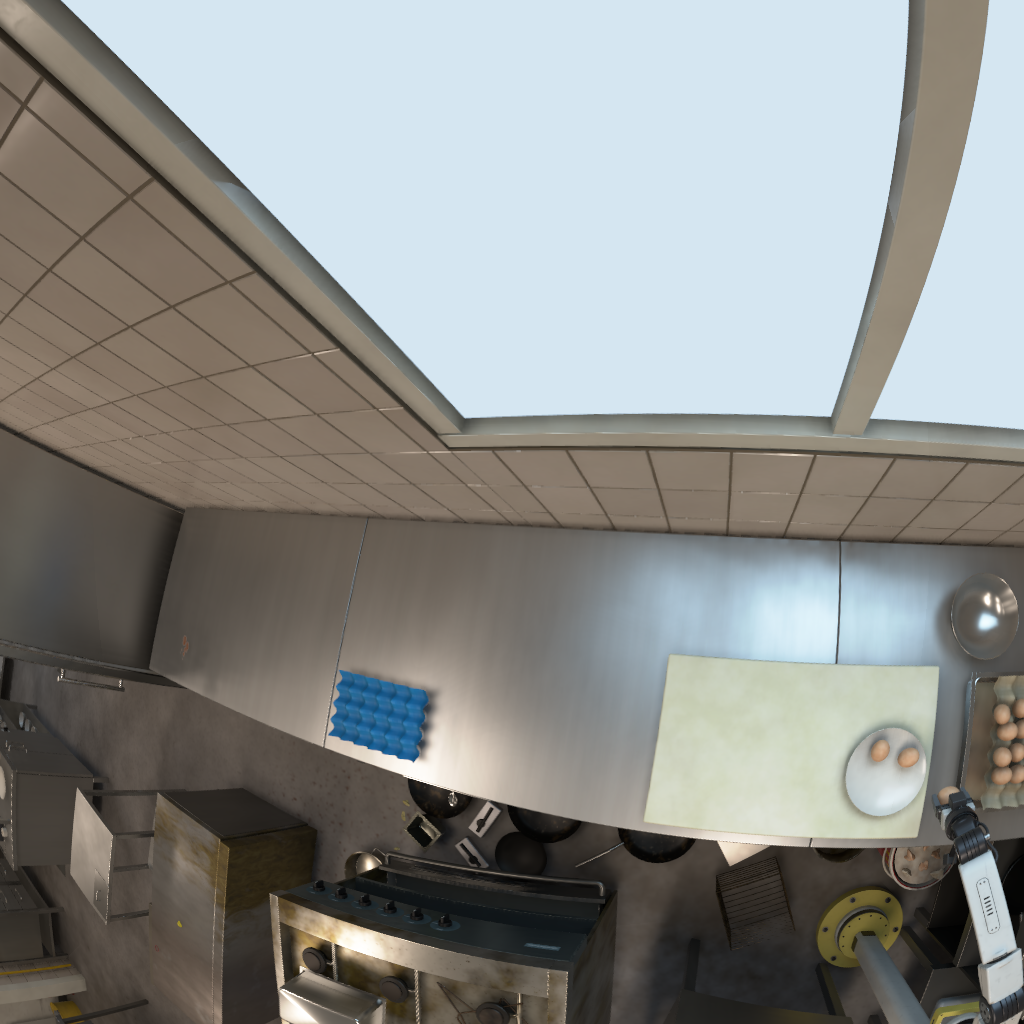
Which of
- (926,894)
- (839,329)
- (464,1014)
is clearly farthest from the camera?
(926,894)

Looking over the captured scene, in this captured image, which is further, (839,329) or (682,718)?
(682,718)

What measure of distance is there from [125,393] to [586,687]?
4.144 ft

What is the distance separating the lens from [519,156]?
0.404 metres

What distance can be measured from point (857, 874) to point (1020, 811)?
0.988 metres

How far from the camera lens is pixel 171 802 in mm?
1925

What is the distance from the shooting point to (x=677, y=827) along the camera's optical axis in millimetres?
1031

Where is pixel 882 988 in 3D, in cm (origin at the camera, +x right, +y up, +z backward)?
(111.6, -143.5, -85.2)

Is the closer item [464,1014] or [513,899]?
[464,1014]

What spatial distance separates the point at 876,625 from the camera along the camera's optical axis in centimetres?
101.2

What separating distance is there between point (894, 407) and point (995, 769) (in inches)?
34.34

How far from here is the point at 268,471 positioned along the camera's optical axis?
133.7cm

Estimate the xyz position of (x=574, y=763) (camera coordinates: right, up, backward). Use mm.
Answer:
(149, -600, -1169)

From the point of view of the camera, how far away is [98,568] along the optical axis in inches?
67.22

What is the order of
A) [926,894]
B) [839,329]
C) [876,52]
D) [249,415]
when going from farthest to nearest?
1. [926,894]
2. [249,415]
3. [839,329]
4. [876,52]

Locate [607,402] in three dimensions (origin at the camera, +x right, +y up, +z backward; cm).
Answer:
(15.0, 17.2, -81.5)

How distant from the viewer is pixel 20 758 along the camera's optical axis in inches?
95.61

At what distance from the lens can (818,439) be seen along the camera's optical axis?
0.718 meters

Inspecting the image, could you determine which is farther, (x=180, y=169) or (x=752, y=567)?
(x=752, y=567)

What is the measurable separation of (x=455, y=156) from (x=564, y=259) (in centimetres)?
16.9

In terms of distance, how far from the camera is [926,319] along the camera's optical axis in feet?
1.505

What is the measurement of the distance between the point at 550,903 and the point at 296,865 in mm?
1311

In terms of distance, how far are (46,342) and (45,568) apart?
1.271 metres
